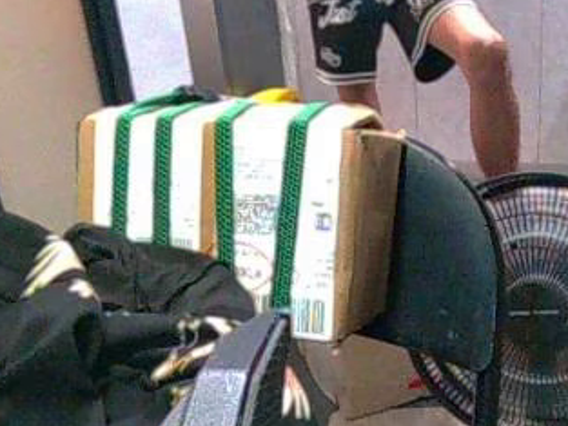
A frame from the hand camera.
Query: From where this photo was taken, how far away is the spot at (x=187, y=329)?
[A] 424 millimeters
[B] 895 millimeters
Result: [A]
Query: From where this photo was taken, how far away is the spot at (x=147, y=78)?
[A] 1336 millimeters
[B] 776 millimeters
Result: [A]
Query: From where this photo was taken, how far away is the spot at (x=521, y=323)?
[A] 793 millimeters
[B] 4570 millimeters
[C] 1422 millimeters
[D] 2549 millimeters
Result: [A]
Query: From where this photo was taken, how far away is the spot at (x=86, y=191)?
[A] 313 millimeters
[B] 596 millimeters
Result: [B]
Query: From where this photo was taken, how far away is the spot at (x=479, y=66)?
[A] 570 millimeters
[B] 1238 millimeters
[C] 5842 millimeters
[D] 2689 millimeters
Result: [B]
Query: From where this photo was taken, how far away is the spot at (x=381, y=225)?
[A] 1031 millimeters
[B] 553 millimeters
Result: [B]
